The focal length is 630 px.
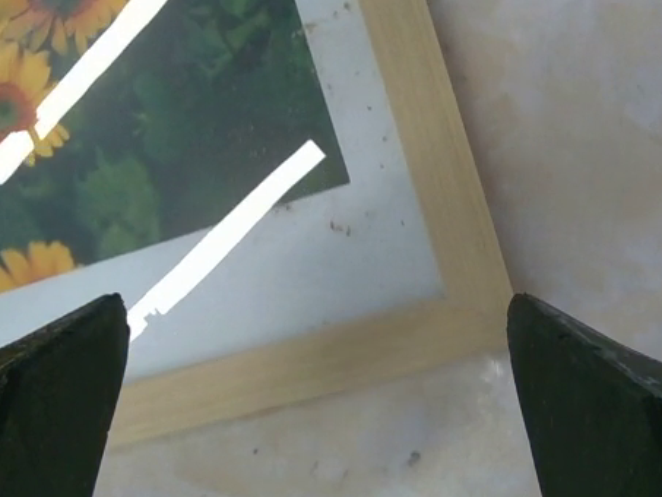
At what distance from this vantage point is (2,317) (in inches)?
9.78

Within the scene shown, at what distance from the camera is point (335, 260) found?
9.03 inches

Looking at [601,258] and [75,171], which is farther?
[75,171]

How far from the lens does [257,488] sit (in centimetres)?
24.3

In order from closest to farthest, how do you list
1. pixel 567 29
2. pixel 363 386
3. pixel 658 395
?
pixel 658 395 < pixel 567 29 < pixel 363 386

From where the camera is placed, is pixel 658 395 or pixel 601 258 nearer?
pixel 658 395

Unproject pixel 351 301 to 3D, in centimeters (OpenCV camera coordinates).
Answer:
(0.7, 1.9, 23.0)

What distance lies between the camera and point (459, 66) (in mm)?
216

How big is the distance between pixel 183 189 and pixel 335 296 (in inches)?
2.69

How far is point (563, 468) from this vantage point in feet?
0.381

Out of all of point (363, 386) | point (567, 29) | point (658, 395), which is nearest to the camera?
point (658, 395)

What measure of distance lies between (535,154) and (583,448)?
0.426 ft

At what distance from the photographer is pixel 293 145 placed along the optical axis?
225 mm

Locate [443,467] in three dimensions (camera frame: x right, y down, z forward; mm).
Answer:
(41, 79, 231)

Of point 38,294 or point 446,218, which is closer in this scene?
point 446,218

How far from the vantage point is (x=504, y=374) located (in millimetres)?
224

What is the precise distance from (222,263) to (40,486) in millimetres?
135

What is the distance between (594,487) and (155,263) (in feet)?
0.579

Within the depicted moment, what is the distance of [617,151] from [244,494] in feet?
0.604

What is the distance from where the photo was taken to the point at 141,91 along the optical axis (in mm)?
231

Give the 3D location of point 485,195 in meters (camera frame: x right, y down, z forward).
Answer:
(0.054, -0.019, 0.219)

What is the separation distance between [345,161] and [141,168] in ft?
0.251

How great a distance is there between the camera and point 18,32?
0.770 feet
